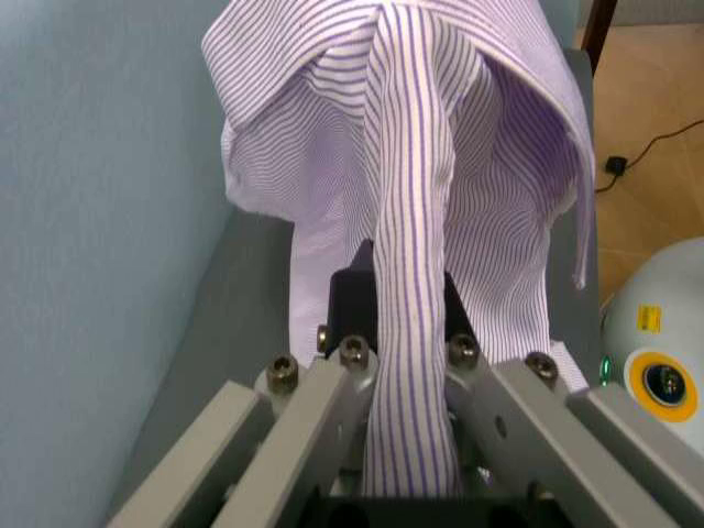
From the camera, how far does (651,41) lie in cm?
123.2

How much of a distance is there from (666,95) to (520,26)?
138.2cm

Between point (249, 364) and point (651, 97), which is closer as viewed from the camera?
point (249, 364)

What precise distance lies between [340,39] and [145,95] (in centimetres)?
49.4

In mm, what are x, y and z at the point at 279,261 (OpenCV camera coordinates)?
(-120, -7, 618)

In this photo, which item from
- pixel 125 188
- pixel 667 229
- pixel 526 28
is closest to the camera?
pixel 526 28

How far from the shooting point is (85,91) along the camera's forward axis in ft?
1.453

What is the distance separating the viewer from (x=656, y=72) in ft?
3.826

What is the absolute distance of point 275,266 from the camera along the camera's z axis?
61.4 centimetres

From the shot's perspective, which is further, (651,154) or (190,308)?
(651,154)

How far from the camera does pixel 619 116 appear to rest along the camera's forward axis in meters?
1.113

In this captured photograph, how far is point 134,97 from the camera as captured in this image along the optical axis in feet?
1.647

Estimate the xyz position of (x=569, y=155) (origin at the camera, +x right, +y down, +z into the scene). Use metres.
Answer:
(0.100, -0.038, 0.162)

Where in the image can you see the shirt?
(410, 220)

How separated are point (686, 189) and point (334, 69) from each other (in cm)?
123.4

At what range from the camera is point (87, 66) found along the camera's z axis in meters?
0.443

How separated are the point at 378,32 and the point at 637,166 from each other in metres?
1.221

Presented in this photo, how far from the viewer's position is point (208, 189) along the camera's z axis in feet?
2.110
